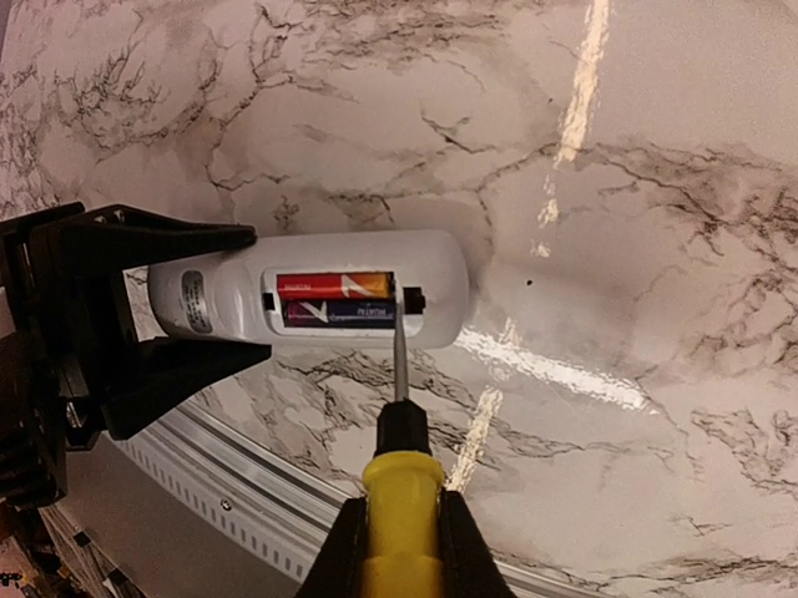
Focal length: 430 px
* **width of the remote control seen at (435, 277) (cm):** 4.2
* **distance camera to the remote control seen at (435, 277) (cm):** 14.8
